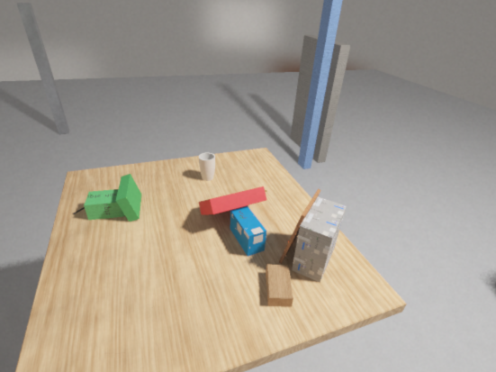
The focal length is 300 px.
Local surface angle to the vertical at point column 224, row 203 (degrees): 38
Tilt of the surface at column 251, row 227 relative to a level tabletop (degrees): 0
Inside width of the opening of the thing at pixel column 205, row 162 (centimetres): 4.3
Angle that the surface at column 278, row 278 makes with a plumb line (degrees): 90
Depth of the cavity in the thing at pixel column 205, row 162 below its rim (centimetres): 6.9
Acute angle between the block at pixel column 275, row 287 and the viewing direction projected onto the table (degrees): 2
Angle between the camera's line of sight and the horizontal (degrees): 34
